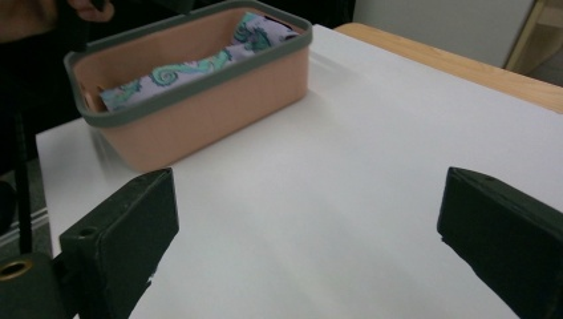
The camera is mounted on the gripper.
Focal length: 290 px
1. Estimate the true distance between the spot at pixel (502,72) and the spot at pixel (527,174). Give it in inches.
It's about 9.0 in.
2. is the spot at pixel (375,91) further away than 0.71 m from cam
No
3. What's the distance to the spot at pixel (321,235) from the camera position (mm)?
That's 241 mm.
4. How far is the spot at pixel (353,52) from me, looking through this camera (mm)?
Its depth is about 466 mm.
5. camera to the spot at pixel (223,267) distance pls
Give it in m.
Depth: 0.230 m.
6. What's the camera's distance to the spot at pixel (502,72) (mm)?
About 416 mm.
